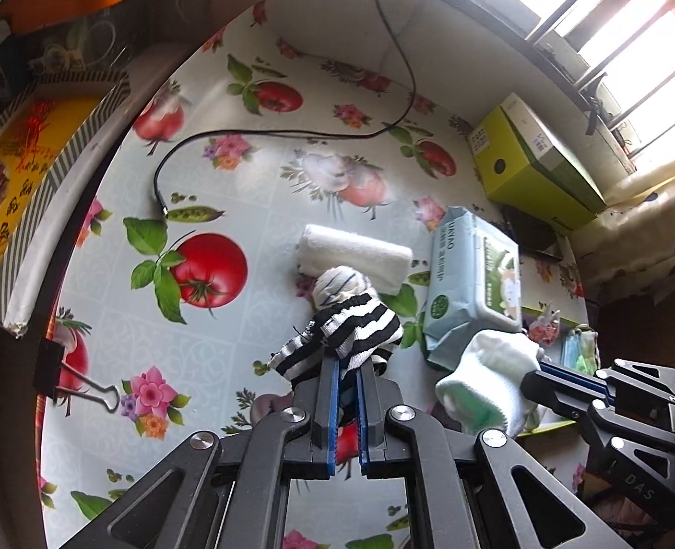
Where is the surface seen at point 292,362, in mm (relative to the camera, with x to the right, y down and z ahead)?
(-19, 37, 121)

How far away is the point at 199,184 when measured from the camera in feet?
0.845

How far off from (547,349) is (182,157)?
0.530m

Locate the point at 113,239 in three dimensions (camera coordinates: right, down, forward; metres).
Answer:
(-0.201, -0.033, 0.208)

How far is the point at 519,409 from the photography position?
13.0 cm

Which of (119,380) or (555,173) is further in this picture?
(555,173)

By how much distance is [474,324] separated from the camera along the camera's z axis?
23.9cm

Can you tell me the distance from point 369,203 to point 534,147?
0.267 metres

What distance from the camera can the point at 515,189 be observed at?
15.26 inches

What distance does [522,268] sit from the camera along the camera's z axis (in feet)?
1.274

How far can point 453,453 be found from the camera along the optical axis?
65 millimetres

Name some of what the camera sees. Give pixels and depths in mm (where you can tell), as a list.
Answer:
- fruit-print tablecloth [162, 304]: 211 mm
- black-and-white striped sock [355, 328]: 114 mm
- yellow carton [13, 184]

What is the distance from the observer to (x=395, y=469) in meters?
0.066

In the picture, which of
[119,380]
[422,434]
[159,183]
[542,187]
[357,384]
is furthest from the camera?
[542,187]

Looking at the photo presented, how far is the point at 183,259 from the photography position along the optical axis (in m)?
0.229

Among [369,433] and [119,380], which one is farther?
[119,380]

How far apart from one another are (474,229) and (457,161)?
0.204 metres

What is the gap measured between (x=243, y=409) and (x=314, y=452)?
0.534 ft
